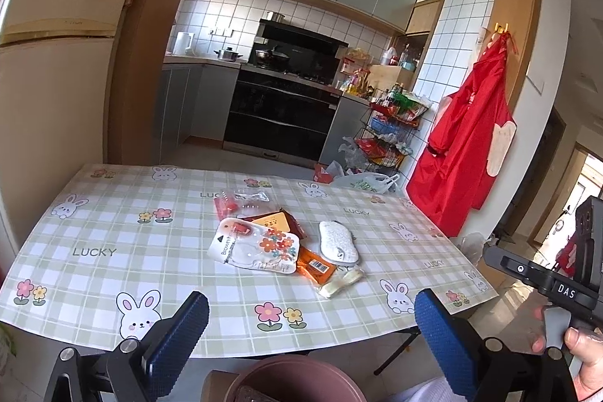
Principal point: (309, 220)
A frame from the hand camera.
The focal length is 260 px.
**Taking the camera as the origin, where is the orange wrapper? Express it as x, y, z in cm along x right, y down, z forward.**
(1.5, 10.0, 50.0)

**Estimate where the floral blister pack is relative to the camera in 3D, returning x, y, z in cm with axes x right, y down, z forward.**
(-10.0, 5.9, 47.5)

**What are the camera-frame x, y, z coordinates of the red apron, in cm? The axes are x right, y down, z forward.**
(66.9, -34.4, 91.0)

